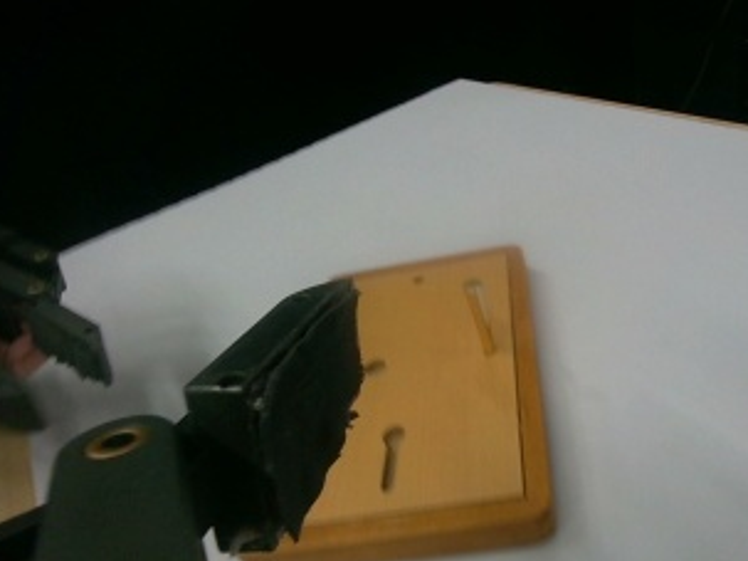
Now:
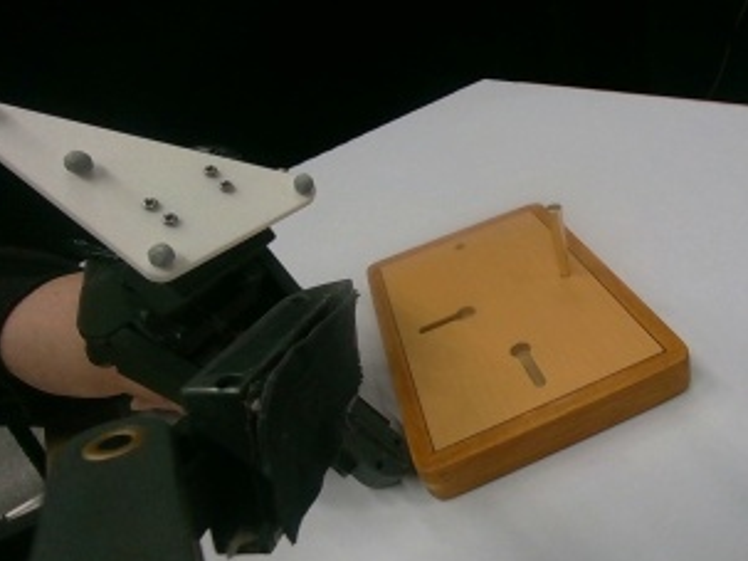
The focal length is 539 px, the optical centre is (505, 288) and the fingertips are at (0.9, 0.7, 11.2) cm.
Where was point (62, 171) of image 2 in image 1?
out of view
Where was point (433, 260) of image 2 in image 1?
[387, 289]
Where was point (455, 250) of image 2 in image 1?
[412, 283]
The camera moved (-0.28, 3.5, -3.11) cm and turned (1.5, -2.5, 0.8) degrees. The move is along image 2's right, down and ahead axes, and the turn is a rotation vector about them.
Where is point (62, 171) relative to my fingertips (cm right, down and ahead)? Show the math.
In image 1: out of view, so can't triangulate
Estimated depth ≈ 14.9 cm
Right of the camera ≈ -12.4 cm
Down from the camera ≈ -3.3 cm
From the fingertips = (right, down, depth) - fingertips = (-12.4, -3.3, 14.9) - (0.9, 0.7, 11.2) = (-13.3, -4.0, 3.7) cm
Would the fingertips close on that exact spot? no
